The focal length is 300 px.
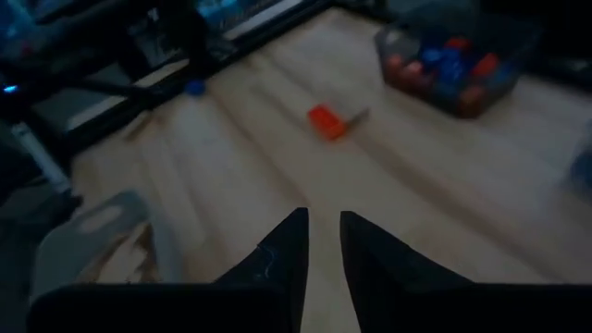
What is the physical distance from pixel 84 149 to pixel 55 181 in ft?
0.359

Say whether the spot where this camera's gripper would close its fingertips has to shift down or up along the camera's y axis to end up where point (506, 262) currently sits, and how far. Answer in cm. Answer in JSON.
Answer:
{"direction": "down", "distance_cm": 7.6}

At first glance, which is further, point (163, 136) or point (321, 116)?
point (163, 136)

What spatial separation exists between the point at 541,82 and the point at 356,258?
1.681ft

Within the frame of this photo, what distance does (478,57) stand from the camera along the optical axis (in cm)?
49.2

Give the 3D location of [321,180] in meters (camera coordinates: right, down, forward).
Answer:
(0.032, 0.017, 0.430)

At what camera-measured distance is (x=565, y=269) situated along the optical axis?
0.284 meters

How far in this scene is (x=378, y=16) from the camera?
0.664 m

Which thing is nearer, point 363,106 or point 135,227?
point 135,227

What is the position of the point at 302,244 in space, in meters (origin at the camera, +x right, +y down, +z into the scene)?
(0.001, 0.019, 0.076)

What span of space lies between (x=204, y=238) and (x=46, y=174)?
0.411 m

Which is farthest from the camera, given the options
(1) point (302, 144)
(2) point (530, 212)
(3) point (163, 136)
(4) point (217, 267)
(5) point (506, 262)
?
(3) point (163, 136)

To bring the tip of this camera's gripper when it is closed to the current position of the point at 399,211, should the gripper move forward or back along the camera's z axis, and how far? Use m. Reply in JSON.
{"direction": "forward", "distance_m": 0.259}

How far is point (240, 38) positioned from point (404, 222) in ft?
2.082

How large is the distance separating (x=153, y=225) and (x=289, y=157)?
0.215 metres

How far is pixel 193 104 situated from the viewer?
0.660m

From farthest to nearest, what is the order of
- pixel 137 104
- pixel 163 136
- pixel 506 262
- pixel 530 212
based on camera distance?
pixel 137 104, pixel 163 136, pixel 530 212, pixel 506 262

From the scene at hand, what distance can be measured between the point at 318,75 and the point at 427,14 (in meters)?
0.217

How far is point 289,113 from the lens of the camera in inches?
21.55

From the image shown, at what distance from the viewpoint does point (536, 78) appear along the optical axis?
44.3 cm

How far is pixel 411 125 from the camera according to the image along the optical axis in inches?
17.75

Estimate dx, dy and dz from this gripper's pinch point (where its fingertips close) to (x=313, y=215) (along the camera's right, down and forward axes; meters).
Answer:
(0.008, 0.043, 0.288)

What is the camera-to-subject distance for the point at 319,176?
437 millimetres

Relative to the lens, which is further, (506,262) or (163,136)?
(163,136)

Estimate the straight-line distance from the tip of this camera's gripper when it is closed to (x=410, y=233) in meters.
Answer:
0.271

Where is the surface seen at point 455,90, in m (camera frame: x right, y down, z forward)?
(0.221, -0.111, 0.421)

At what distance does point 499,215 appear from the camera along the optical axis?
33.3 centimetres
